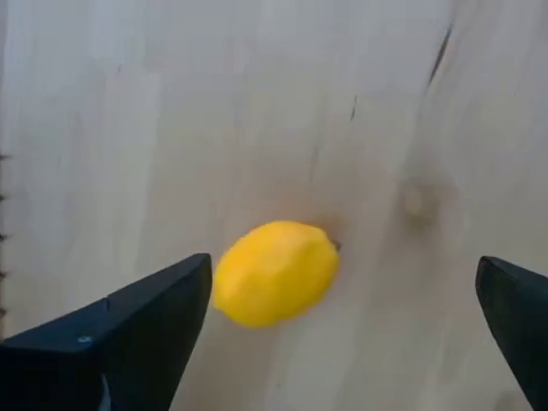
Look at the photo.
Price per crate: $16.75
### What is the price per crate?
The price per crate is $16.75.

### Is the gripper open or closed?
The gripper is open.

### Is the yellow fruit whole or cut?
Whole

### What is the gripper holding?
Nothing

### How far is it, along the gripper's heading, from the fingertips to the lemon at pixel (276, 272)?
That'd be 2.3 inches.

